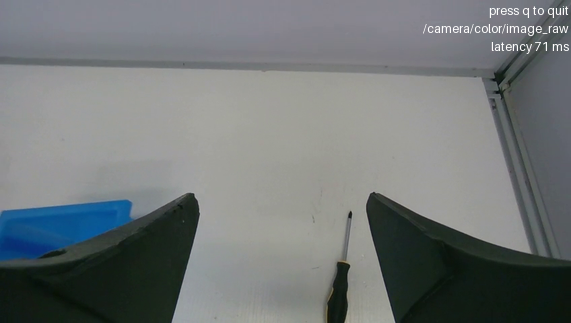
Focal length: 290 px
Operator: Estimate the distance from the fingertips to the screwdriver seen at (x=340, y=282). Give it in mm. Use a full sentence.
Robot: The gap from the gripper tips to the screwdriver seen at (x=340, y=282) is around 263 mm.
